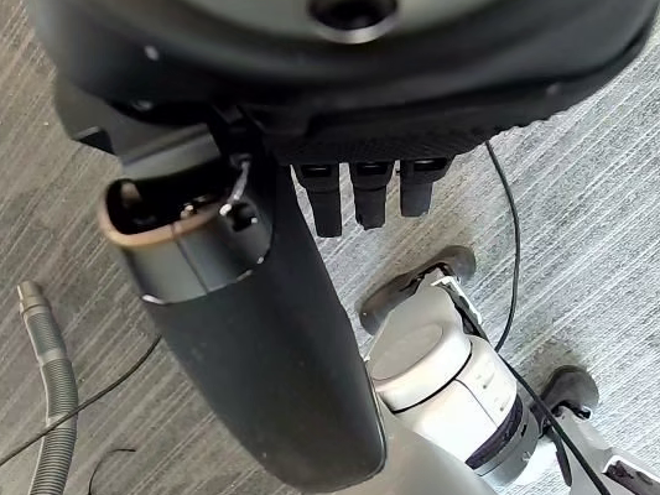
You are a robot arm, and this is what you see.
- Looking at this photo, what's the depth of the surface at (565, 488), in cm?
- 58.0 cm
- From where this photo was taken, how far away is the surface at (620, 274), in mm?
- 538 mm
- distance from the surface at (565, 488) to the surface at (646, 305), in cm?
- 30.8 cm
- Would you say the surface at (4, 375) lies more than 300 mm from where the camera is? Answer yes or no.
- yes
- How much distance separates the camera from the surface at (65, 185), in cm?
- 65.4 cm
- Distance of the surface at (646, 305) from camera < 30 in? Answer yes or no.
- yes
